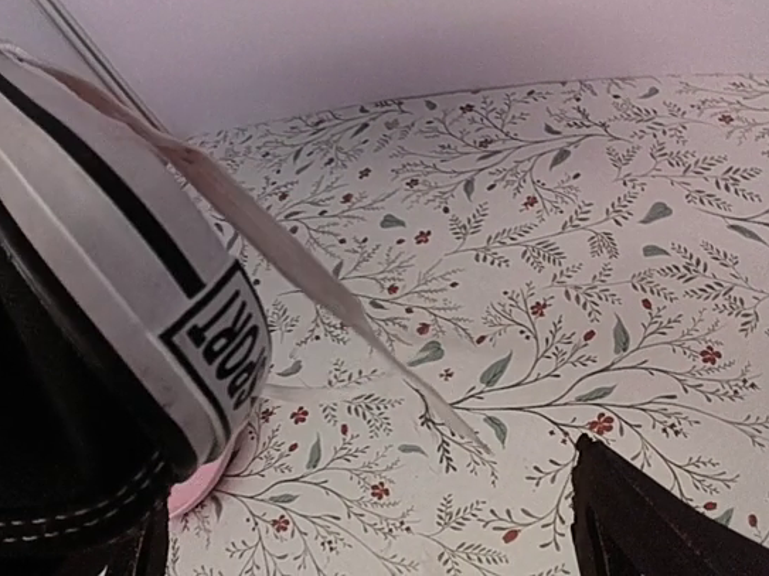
To aim the arm at the pink plate @ x=186, y=494, jog it 6 in left and 11 in down.
The axial distance from the jaws to the pink plate @ x=186, y=494 is 7 in.
